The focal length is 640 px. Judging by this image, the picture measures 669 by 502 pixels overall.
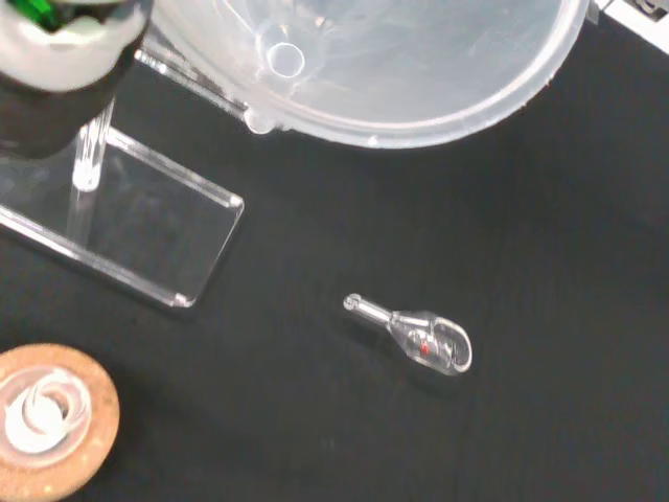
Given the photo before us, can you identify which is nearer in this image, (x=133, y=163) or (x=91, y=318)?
(x=91, y=318)

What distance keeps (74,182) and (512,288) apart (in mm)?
359

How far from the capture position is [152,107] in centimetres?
48.5

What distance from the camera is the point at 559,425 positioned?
511 mm

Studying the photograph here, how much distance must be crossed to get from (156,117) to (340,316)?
203mm

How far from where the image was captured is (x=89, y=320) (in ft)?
1.299

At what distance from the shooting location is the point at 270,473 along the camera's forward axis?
1.312 feet

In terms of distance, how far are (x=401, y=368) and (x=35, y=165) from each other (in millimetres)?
289

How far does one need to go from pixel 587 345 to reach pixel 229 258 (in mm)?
324

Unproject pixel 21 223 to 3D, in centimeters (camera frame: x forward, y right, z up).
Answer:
(40.5, -19.8, 1.8)

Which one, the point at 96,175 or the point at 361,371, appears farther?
the point at 361,371

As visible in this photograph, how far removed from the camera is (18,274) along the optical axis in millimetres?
391

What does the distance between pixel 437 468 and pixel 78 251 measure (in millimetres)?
283

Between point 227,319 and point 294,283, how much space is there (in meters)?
0.059

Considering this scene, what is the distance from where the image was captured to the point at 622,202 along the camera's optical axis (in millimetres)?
677

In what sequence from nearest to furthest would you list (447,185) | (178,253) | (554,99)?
(178,253), (447,185), (554,99)

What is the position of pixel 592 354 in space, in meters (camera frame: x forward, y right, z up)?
(0.561, 0.222, -0.089)

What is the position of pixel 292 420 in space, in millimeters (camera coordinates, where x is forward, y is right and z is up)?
(421, -30, -111)

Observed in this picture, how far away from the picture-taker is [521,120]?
666mm

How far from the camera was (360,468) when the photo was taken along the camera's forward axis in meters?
0.426

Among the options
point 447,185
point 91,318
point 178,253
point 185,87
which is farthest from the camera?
point 447,185

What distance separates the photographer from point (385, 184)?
0.548m
